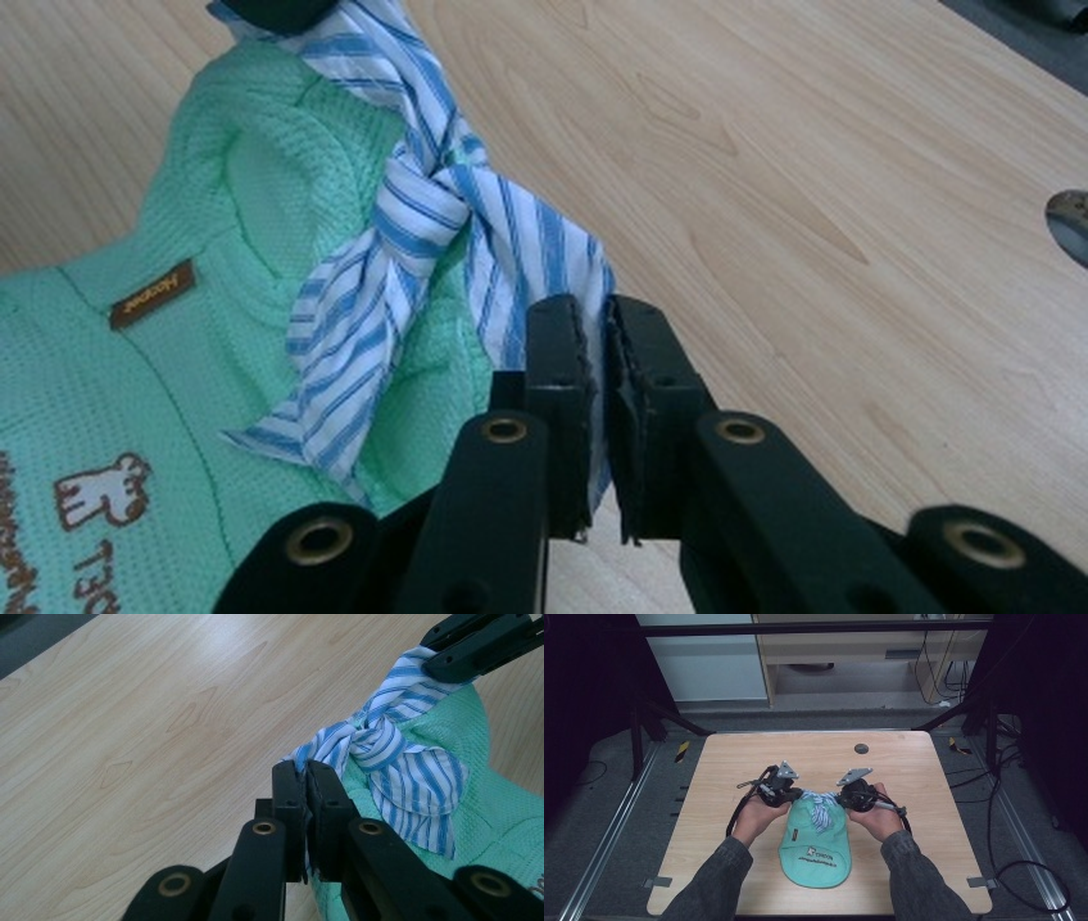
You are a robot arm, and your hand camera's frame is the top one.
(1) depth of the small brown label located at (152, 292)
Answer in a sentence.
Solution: The camera depth at the small brown label located at (152, 292) is 7.0 inches.
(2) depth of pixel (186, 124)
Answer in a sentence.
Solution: The camera depth at pixel (186, 124) is 5.6 inches.
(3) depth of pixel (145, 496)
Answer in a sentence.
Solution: The camera depth at pixel (145, 496) is 6.2 inches.
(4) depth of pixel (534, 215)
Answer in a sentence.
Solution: The camera depth at pixel (534, 215) is 3.8 inches.
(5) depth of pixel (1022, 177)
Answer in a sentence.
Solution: The camera depth at pixel (1022, 177) is 9.9 inches.
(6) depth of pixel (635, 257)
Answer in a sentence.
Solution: The camera depth at pixel (635, 257) is 8.4 inches.
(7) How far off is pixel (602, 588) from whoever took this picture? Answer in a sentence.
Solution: Pixel (602, 588) lies at roughly 6.4 inches from the camera.
